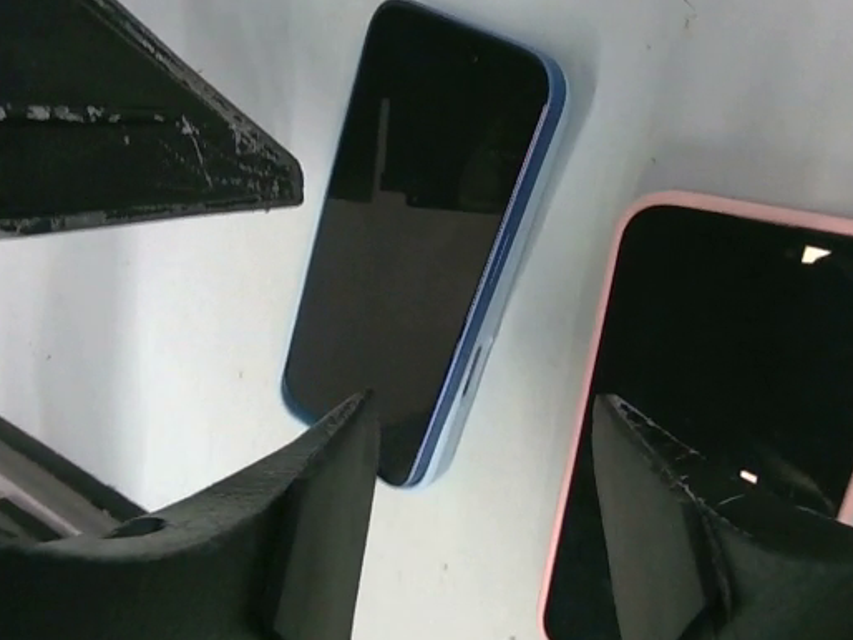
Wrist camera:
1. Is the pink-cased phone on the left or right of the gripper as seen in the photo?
right
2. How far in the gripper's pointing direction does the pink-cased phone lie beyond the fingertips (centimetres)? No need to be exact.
4
